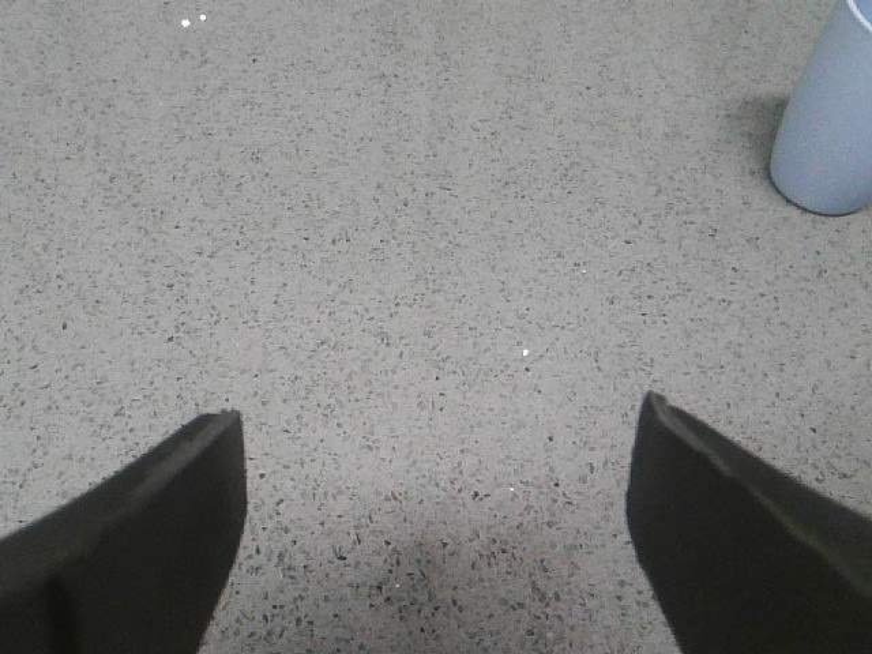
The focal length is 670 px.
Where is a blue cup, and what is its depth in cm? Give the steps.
Pixel: (822, 153)
Endpoints: (820, 36), (820, 213)
Apparent span = 213 − 36 = 177 px
Real span ≈ 9.0 cm
Depth = focal length × real span ÷ apparent span = 670 × 9.0 ÷ 177 = 34.1 cm
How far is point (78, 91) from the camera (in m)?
0.390
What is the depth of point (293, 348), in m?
0.303
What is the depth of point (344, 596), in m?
0.248
